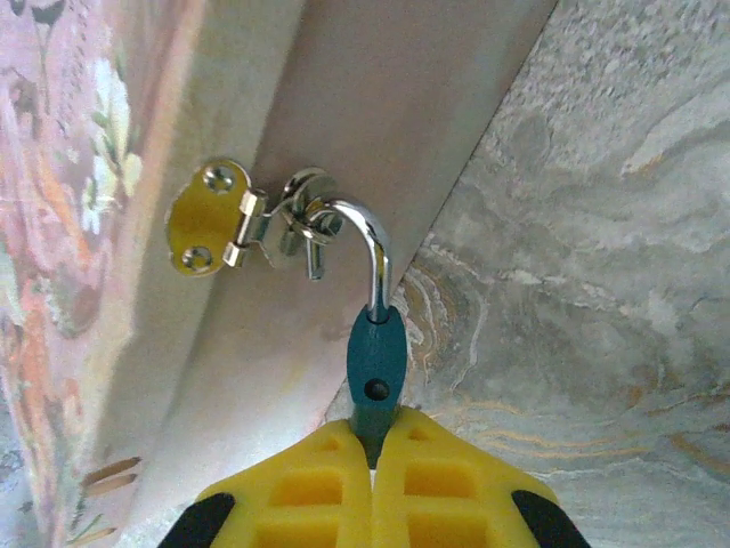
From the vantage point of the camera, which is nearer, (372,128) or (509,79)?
(372,128)

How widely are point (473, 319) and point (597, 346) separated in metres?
0.033

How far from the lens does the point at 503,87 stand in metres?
0.115

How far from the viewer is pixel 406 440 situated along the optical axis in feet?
0.264

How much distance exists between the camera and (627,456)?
0.104 meters

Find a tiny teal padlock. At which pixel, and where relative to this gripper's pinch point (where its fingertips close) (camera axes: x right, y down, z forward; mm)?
[376,363], offset (1, -19, -9)

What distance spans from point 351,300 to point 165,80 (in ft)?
0.252

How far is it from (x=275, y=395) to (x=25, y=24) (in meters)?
0.119

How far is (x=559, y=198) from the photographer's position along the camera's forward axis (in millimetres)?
111

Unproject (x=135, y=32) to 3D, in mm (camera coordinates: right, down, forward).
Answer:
(-37, -39, 71)

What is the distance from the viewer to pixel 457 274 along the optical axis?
0.131m

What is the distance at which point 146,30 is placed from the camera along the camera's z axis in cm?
6.8

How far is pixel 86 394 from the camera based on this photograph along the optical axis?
0.317 ft

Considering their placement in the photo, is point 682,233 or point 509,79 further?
point 509,79

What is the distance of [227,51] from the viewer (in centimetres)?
6.4

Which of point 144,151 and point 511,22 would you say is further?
point 511,22

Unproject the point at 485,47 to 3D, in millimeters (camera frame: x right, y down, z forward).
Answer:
(27, -52, 101)
